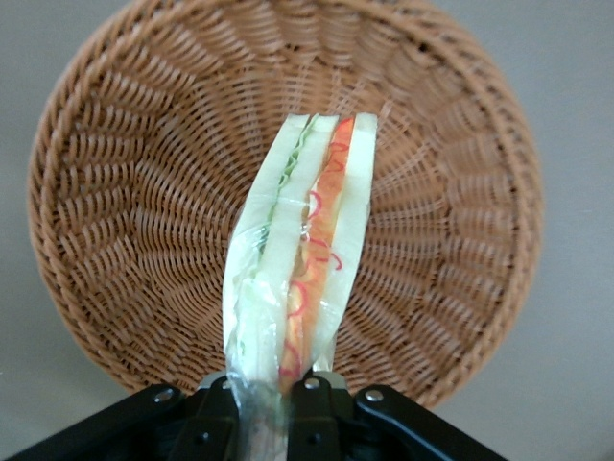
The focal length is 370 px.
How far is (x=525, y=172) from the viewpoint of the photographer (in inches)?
7.78

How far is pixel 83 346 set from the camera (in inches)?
9.31

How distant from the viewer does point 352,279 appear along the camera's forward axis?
140mm

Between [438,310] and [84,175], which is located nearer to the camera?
[84,175]

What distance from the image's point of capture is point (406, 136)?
0.767 ft

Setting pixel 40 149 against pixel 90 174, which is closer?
pixel 40 149

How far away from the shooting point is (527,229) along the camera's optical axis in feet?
0.674

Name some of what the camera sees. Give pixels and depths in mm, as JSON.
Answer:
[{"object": "sandwich", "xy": [301, 251], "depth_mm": 138}]

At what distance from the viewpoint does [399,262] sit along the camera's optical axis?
0.847ft

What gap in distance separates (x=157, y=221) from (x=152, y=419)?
0.570 ft

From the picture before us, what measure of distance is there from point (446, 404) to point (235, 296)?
0.262 m

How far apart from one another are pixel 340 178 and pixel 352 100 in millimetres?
92

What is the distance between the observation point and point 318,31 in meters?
0.200

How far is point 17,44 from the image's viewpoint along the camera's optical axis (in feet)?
0.770

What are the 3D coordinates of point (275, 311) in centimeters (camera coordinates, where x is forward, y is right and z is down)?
(12.5, -1.1, 2.5)

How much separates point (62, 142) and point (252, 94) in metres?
0.108

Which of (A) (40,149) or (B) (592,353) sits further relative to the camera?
(B) (592,353)

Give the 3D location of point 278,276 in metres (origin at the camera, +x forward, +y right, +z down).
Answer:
(0.130, -0.011, 0.014)
